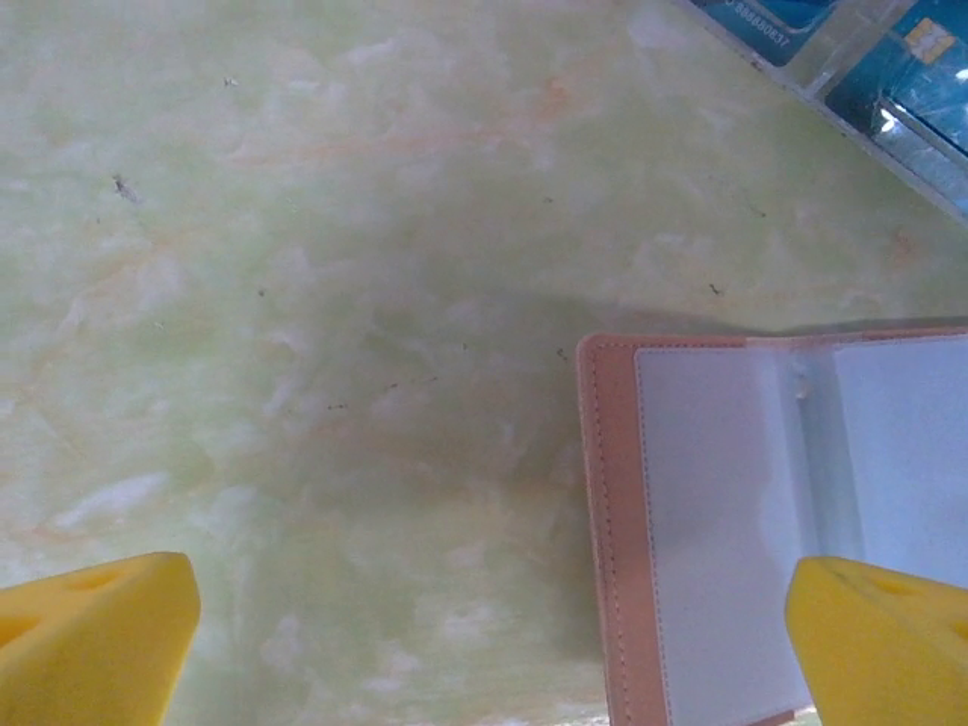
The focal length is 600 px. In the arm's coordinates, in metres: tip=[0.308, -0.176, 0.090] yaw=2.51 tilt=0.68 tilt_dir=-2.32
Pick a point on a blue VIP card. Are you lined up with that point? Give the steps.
Blue VIP card: pixel (775, 29)
Where the gripper would land if it went straight down: (466, 509)
Offset right in the image: about 0.094 m
Offset up in the image: about 0.149 m
Image right, in the arm's axes = (cos(yaw), sin(yaw)) = (cos(2.51), sin(2.51)) = (-0.807, 0.590)
Image up, in the arm's axes = (-sin(yaw), cos(yaw)) = (-0.590, -0.807)
Move = offset right * image right + offset up * image up = 0.094 * (-0.807, 0.590) + 0.149 * (-0.590, -0.807) = (-0.164, -0.065) m
Target = tip + move = (0.308, -0.176) + (-0.164, -0.065) = (0.144, -0.241) m
Length of the move = sqrt((-0.164)^2 + (-0.065)^2) = 0.176 m
Lined up (within 0.02 m)? 0.176 >= 0.02, so no
